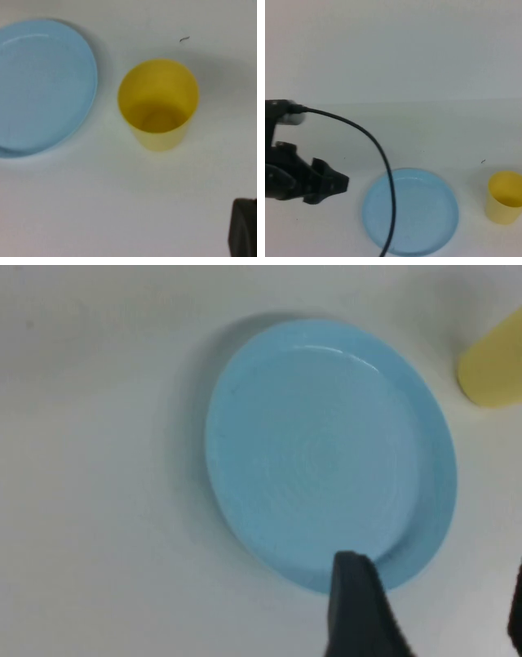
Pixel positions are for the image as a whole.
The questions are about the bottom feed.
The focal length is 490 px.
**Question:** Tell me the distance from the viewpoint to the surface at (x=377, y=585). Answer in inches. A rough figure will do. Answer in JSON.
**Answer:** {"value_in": 4}

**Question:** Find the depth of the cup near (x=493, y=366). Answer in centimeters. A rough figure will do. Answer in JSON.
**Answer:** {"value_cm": 37}

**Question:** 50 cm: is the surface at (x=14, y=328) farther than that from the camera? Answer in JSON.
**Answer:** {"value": false}

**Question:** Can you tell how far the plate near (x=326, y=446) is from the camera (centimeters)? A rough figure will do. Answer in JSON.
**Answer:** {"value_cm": 34}

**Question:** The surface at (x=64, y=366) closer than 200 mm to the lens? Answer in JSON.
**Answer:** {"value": false}

